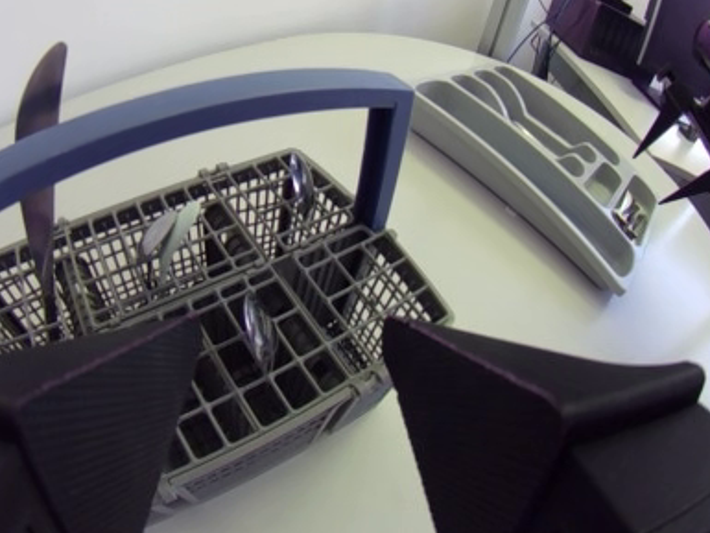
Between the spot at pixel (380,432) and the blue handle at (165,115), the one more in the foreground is the blue handle at (165,115).
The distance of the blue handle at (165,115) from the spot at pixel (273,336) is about 0.101 m.
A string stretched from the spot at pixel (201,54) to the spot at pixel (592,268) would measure 0.633 m.
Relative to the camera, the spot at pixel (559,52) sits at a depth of 1.059 m.
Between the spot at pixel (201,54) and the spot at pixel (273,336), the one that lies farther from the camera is the spot at pixel (201,54).
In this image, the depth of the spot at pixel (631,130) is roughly 0.776 m.
